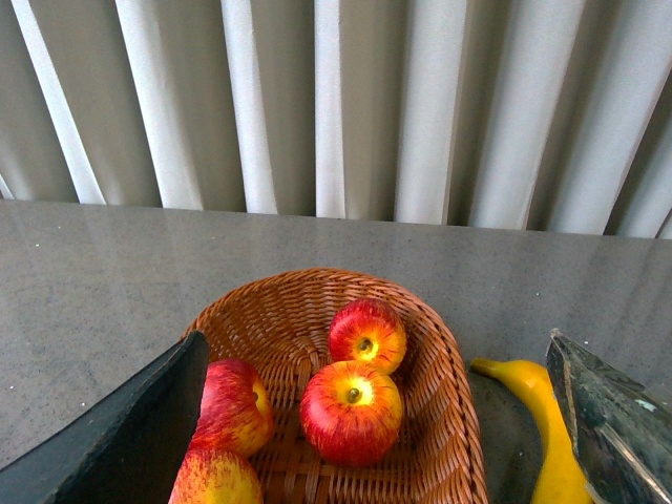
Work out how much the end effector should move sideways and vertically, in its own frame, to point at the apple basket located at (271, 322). The gripper should go 7.3 centimetres left and 20.0 centimetres down.
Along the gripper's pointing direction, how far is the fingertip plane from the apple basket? Roughly 25.9 centimetres ahead of the tips.
